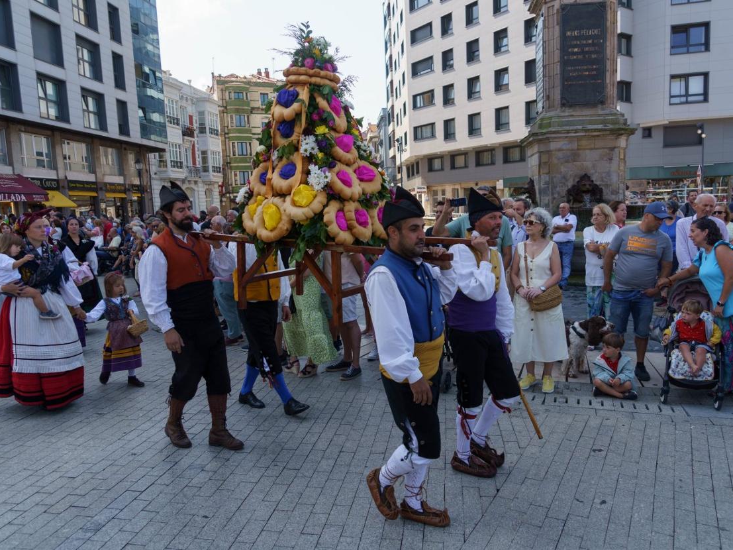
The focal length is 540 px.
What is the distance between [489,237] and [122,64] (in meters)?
38.7

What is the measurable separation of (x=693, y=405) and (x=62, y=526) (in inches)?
218

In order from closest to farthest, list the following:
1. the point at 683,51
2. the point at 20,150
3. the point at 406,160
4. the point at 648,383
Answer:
the point at 648,383
the point at 20,150
the point at 683,51
the point at 406,160

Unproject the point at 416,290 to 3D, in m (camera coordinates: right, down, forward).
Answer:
(0.31, 0.10, 3.33)

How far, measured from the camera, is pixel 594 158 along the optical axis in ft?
39.4

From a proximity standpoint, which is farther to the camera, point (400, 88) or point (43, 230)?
point (400, 88)

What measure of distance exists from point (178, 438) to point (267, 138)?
2.81 m

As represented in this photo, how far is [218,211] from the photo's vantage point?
41.2 ft

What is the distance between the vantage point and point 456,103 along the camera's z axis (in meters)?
42.5

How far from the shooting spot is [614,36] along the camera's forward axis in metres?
12.2

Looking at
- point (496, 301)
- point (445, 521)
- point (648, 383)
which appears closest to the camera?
point (445, 521)

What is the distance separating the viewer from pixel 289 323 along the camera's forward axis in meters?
6.76

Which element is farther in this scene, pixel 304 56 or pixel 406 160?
pixel 406 160

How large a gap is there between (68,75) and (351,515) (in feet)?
112

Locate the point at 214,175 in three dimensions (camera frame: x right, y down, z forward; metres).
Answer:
(-16.44, -10.71, 58.85)

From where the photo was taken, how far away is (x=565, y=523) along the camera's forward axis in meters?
3.46

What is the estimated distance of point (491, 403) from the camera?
412 centimetres

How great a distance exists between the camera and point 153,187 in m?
43.0

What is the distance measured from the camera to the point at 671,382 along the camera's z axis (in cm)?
533

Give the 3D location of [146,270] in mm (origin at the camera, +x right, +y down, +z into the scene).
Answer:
(-1779, -40, 4423)

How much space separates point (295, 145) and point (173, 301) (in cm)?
170

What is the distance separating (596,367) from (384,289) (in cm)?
363
